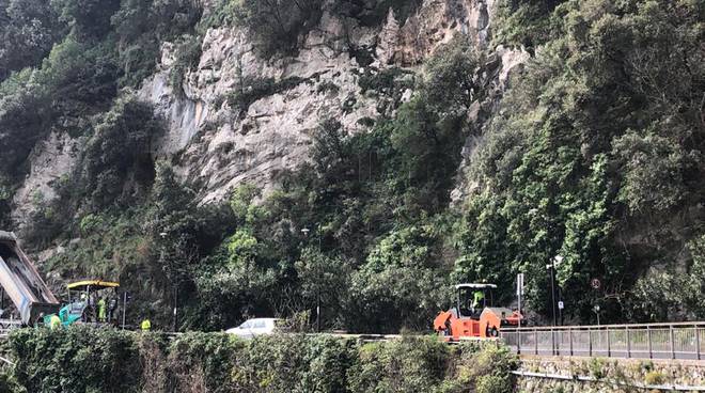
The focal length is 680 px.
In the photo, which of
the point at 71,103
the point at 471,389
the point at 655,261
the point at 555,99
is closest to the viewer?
the point at 471,389

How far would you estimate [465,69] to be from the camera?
116ft

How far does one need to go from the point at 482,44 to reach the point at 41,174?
39.0 meters

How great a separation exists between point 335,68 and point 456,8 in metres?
9.47

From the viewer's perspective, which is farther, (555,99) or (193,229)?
(193,229)

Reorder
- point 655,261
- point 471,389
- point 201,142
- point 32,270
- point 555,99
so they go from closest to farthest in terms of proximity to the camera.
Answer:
point 471,389, point 655,261, point 555,99, point 32,270, point 201,142

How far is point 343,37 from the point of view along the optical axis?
46406mm

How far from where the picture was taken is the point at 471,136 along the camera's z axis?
34531 mm

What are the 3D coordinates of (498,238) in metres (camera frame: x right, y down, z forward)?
(6.02, 1.74, 28.19)

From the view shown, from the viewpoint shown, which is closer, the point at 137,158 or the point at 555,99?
the point at 555,99

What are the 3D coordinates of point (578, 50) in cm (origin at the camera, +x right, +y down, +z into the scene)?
(865, -558, 2612)

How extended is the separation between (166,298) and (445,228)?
17286 mm

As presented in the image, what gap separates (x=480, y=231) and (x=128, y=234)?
26.6 m

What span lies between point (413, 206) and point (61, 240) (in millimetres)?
29463

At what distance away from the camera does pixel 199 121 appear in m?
51.2

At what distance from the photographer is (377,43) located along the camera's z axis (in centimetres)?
4512

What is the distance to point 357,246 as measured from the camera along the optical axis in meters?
35.3

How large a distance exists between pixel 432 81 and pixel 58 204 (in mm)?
33118

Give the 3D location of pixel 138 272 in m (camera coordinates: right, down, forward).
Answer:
(-12.99, 4.63, 41.38)

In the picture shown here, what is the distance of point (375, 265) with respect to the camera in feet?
107

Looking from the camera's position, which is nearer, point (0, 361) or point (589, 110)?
point (589, 110)

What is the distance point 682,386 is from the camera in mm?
11953

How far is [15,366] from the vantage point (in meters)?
31.3
